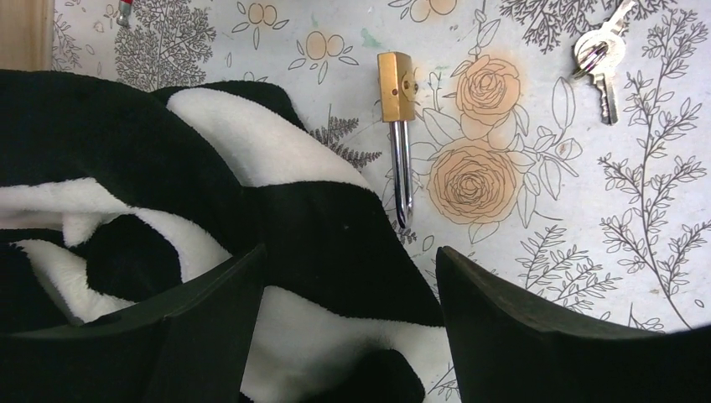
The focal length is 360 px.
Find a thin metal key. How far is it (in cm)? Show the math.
Position in the image: (599, 66)
Endpoints: (574, 54), (619, 62)
Apparent size = sqrt((619 - 574)^2 + (62 - 54)^2) = 46 px
Physical size ≈ 1.7 cm
Distance = focal length * physical size / apparent size = 360 * 1.7 / 46 = 13.3 cm
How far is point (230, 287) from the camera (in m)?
0.106
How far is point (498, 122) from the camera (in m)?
0.155
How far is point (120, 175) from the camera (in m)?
0.125
